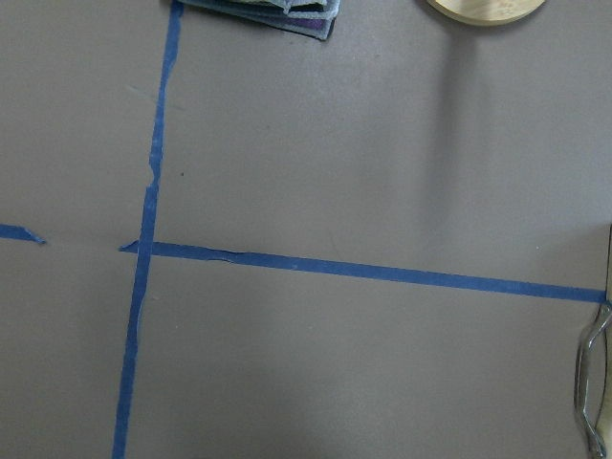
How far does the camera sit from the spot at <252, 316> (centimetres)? Looks like 33.2cm.
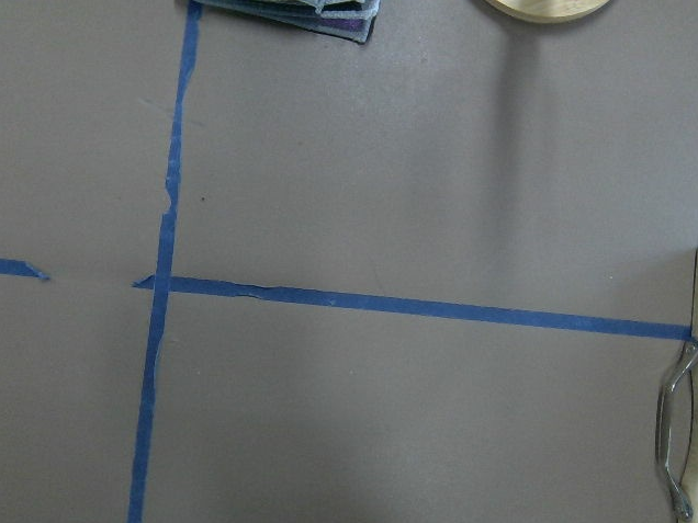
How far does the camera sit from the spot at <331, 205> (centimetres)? Looks like 33.7cm.
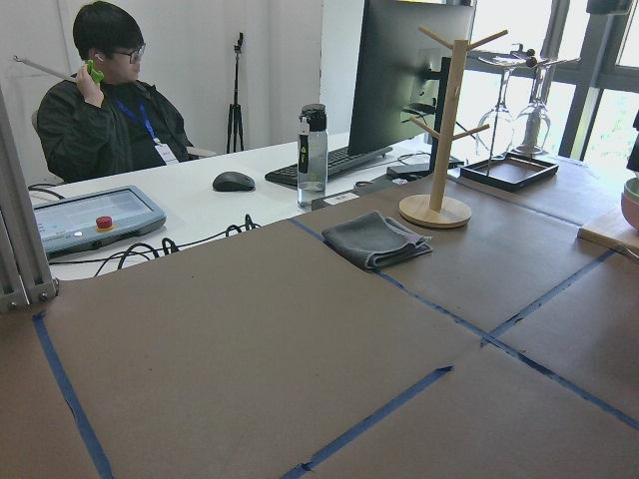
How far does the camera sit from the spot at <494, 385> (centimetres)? Looks like 46.6cm.
